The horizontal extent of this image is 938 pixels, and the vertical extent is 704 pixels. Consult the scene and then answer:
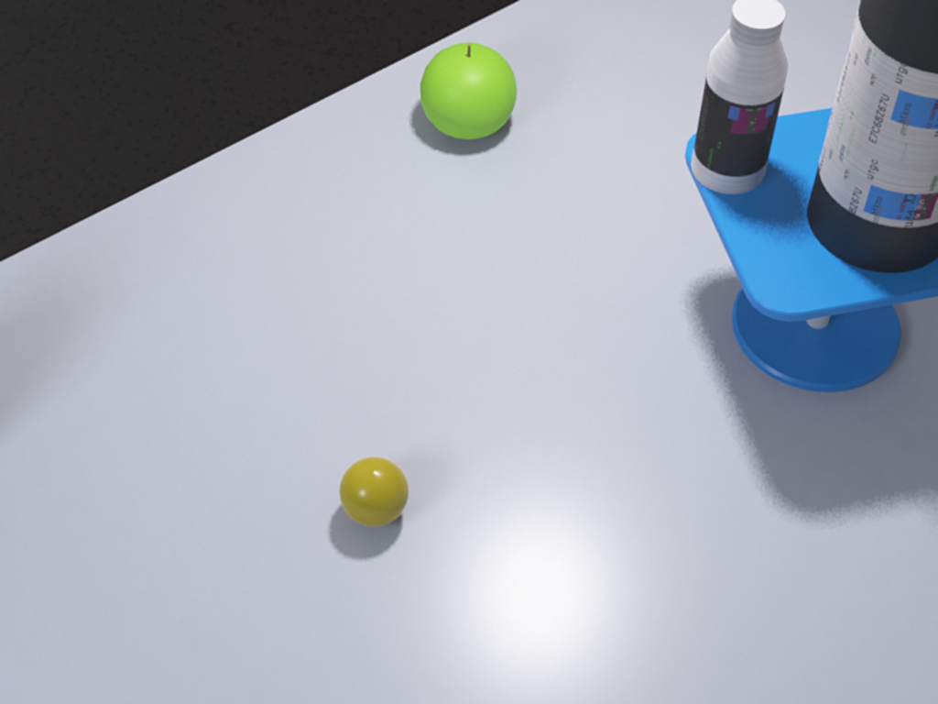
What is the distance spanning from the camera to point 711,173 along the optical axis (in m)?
0.979

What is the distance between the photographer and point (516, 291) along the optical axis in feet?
3.612

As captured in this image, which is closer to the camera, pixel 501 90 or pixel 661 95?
pixel 501 90

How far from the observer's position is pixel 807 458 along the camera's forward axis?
1.014 metres

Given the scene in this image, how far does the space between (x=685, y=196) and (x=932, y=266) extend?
9.86 inches

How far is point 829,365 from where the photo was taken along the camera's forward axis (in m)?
1.053

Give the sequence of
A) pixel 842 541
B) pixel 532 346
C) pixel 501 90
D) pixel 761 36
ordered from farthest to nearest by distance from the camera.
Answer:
pixel 501 90 > pixel 532 346 > pixel 842 541 > pixel 761 36

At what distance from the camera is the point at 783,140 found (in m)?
1.017

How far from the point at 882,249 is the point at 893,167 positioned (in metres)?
0.066

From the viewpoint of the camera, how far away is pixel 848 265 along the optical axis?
3.116 feet

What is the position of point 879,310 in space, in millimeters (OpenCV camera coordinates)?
(282, -29, 1084)

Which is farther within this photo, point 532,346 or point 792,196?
point 532,346

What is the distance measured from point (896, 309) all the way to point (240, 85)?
1.664 metres

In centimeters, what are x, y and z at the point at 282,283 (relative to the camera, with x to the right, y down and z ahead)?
(-13.0, -4.8, 110.2)

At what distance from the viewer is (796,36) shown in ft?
4.188

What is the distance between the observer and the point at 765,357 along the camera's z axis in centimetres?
105.6

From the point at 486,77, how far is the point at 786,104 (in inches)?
9.69
